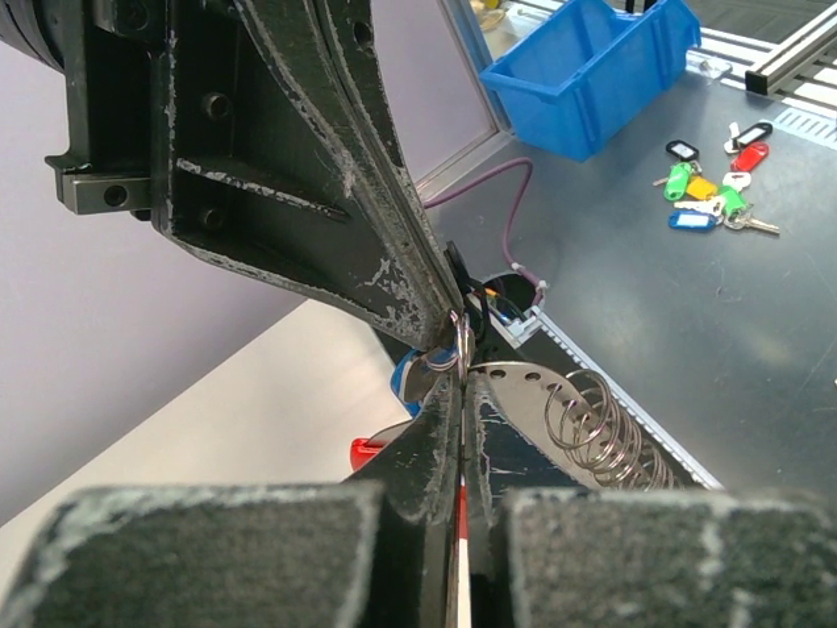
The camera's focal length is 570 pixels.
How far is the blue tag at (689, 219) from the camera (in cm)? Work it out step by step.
True size ≈ 4.6 cm
Edges: (669, 218), (716, 222)
Size in pixels = √((716 − 669)² + (222 − 218)²) = 47 px
Distance = focal length × true size / size in pixels = 570 × 4.6 / 47 = 55.8 cm
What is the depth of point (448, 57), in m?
0.76
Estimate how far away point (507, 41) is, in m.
1.02
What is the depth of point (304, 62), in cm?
12.8
